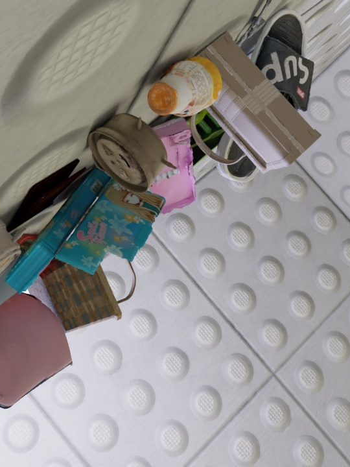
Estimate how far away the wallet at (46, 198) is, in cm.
77.3
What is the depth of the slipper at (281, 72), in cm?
90.4
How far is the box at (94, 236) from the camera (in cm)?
80.6
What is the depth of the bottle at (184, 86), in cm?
68.2
